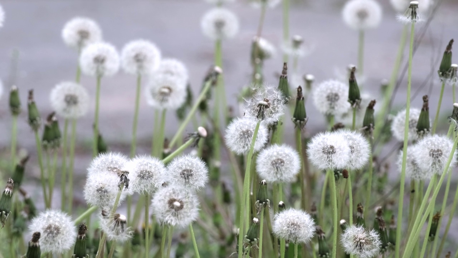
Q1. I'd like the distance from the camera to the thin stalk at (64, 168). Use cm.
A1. 89.4 cm

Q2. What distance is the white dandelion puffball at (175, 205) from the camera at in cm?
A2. 63.4 cm

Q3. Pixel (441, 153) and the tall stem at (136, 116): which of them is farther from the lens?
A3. the tall stem at (136, 116)

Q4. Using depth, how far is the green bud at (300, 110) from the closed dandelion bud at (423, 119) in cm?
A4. 12.2 cm

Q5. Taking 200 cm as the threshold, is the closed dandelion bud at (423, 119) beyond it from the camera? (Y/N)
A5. N

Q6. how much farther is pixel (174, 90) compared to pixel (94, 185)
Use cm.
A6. 28.7 cm

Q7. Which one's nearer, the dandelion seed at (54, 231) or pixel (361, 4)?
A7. the dandelion seed at (54, 231)

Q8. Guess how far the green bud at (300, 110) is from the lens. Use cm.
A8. 70.6 cm

